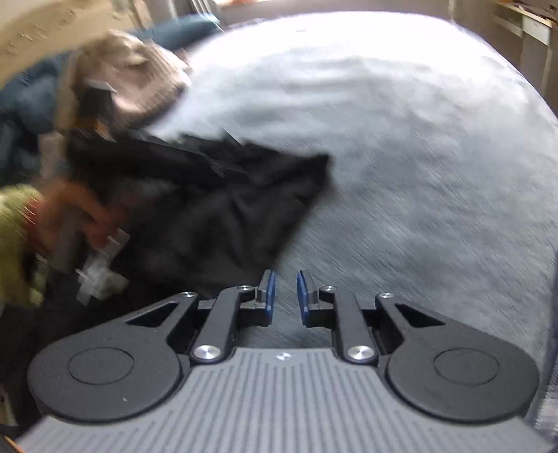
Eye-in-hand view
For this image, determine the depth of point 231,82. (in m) Around 0.501 metres
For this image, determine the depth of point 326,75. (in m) Around 0.437 metres
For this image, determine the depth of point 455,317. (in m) Around 0.144 metres
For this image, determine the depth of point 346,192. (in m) Around 0.240 metres
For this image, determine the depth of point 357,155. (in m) Around 0.272 metres
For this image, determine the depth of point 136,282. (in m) Around 0.210 metres
